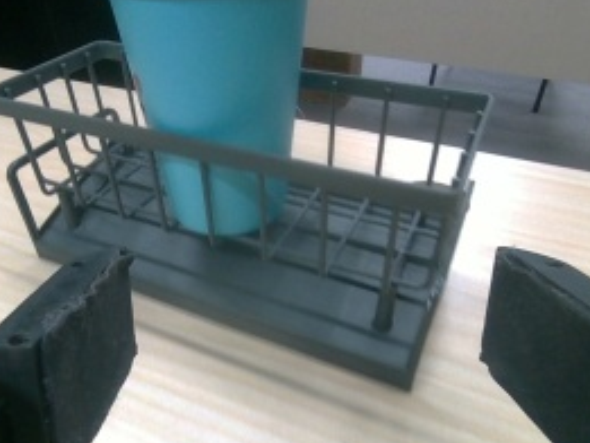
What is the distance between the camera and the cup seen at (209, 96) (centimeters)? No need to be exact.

19 centimeters.

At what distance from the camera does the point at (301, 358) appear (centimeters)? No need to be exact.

24 centimeters.

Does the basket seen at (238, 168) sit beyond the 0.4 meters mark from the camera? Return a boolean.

False

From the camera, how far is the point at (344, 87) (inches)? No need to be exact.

10 inches.

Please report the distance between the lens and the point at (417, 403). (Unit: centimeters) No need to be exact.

22 centimeters.

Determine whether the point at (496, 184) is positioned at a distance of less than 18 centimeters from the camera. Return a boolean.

False

